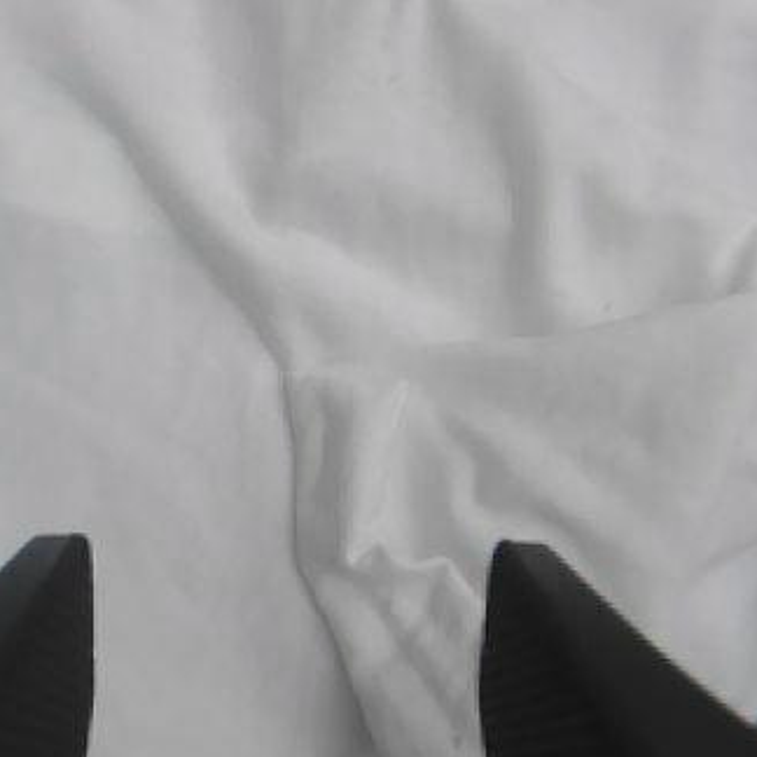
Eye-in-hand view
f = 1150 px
**Work out how far the T-shirt located at 234,188 is from the camera's viewpoint. In meters, please.**
0.268

**What's the left-right and up-down distance between where the gripper is pointing and the T-shirt located at 234,188? In meters, please.**
left 0.011; up 0.007

